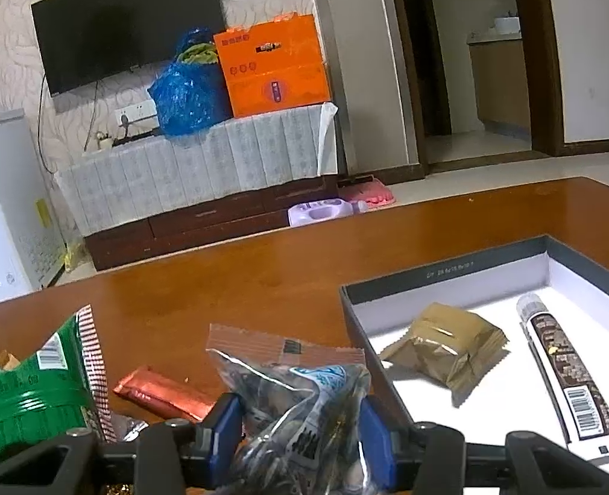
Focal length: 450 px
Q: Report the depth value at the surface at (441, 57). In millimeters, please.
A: 3515
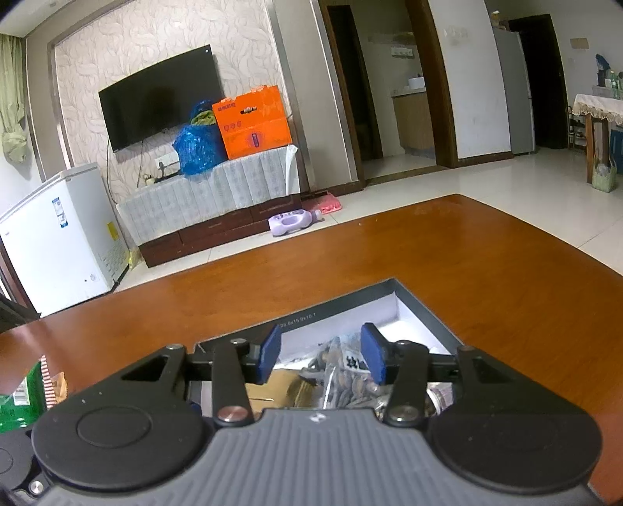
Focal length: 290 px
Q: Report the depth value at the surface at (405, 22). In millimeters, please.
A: 2767
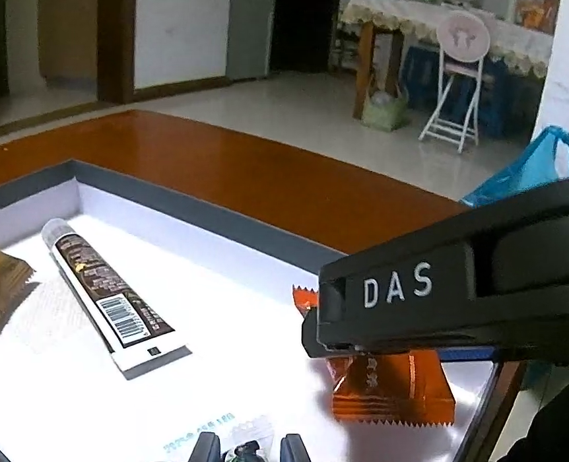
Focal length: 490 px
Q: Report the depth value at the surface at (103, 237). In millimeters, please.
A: 321
